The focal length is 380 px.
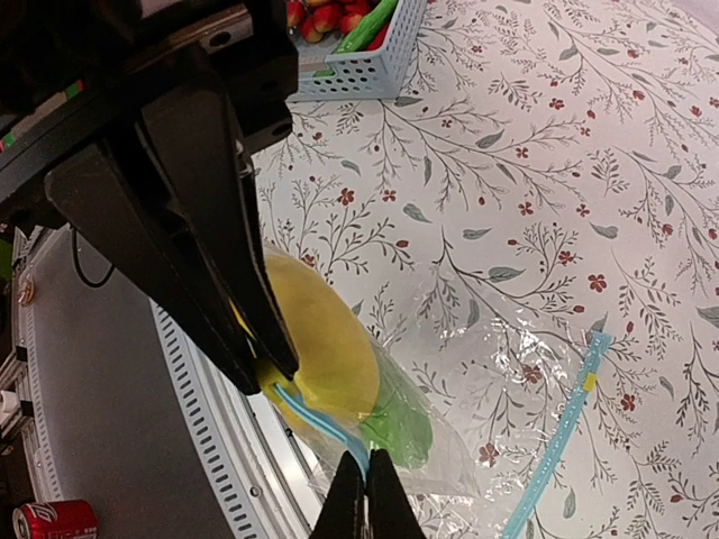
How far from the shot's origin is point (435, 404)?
0.977ft

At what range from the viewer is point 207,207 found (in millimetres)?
82

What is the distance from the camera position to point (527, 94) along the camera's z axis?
0.362 meters

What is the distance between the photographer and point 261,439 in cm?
33.3

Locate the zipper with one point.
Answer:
(320, 414)

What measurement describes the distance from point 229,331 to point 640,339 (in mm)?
314

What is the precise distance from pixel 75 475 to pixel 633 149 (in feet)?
2.663

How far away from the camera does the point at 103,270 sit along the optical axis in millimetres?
489

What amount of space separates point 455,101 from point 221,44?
1.163 feet

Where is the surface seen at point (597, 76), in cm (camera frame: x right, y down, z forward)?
(26.8, -21.7, 34.2)

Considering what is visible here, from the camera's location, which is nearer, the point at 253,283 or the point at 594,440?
the point at 253,283

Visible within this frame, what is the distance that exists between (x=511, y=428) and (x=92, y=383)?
20.50 inches

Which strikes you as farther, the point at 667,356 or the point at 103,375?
the point at 103,375

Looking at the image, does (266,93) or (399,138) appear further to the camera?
(399,138)

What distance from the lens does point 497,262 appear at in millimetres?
319

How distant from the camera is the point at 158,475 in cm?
35.3

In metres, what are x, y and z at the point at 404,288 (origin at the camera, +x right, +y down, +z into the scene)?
(0.039, 0.018, 0.339)

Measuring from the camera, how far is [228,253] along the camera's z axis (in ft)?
0.285
